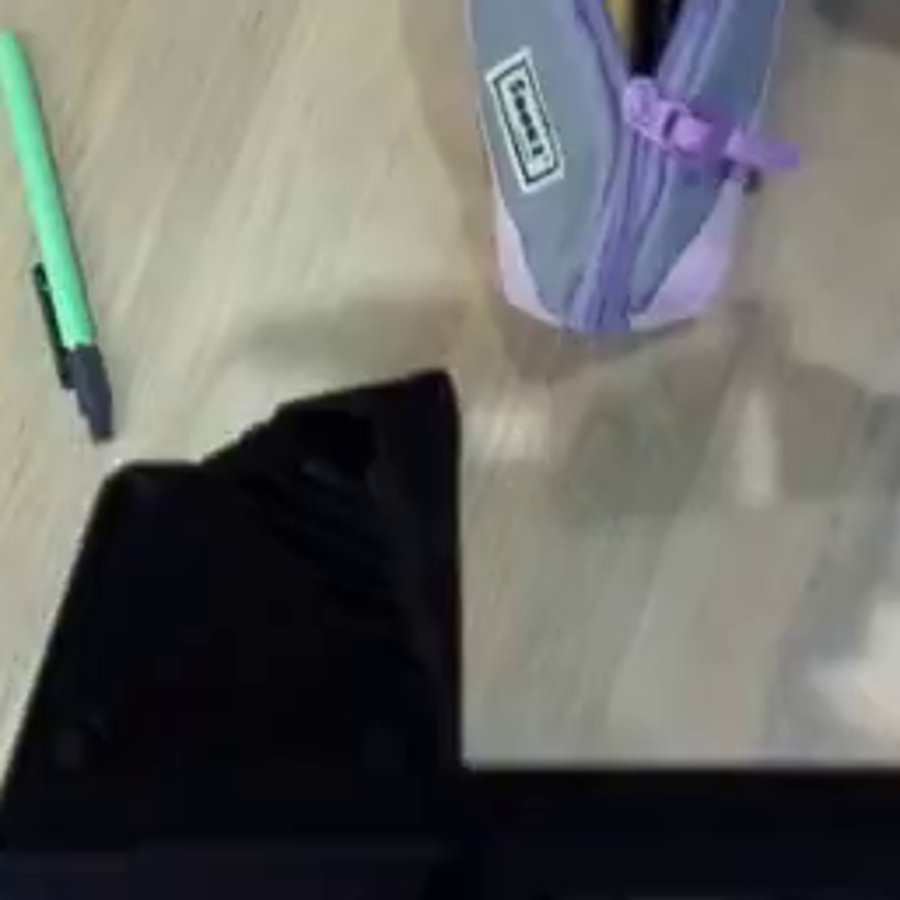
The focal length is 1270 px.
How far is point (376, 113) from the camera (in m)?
0.436
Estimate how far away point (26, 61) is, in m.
0.442
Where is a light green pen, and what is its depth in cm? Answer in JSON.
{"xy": [47, 232], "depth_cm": 42.9}
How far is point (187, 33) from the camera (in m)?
0.442
